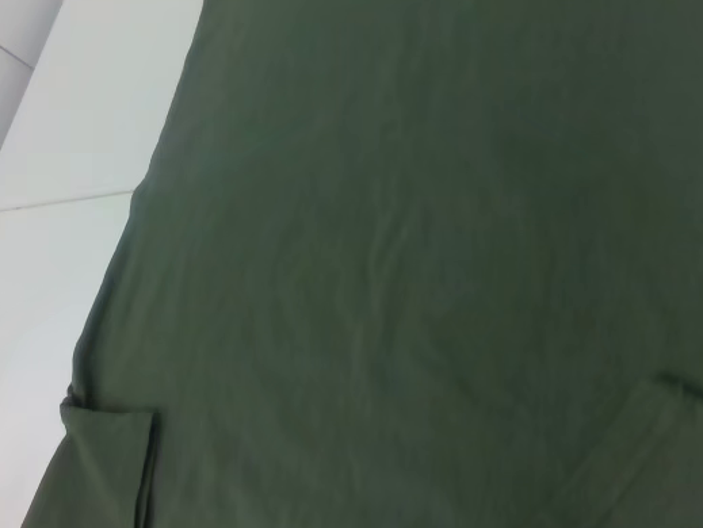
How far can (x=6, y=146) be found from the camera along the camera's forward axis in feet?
2.789

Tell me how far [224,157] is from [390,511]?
305 millimetres

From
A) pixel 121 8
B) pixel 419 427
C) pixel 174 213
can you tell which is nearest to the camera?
pixel 419 427

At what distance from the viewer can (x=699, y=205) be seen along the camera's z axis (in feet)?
1.170

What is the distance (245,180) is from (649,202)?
11.17 inches

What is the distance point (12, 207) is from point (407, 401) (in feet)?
1.727

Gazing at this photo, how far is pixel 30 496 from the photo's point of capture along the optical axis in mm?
565

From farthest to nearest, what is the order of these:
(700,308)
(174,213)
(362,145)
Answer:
(174,213), (362,145), (700,308)

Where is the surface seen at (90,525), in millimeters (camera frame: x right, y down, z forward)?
(-159, 160, 502)

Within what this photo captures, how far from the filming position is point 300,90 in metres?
0.571

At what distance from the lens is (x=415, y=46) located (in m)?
0.516

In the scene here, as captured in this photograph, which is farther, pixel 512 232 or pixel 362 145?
pixel 362 145

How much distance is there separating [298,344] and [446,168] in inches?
5.08

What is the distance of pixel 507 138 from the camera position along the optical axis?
43.7 cm

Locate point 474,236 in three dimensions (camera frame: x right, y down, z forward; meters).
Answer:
(0.063, -0.014, 0.422)

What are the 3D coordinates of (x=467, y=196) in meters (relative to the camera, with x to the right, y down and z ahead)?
(0.062, -0.036, 0.435)

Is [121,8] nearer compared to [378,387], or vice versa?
[378,387]

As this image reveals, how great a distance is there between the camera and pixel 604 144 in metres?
0.398

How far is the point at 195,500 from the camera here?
463mm

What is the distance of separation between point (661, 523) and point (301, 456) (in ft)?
0.607

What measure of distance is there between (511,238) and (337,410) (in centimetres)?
12.6

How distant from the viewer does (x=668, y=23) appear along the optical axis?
0.407 metres

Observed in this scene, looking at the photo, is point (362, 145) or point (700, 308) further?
point (362, 145)
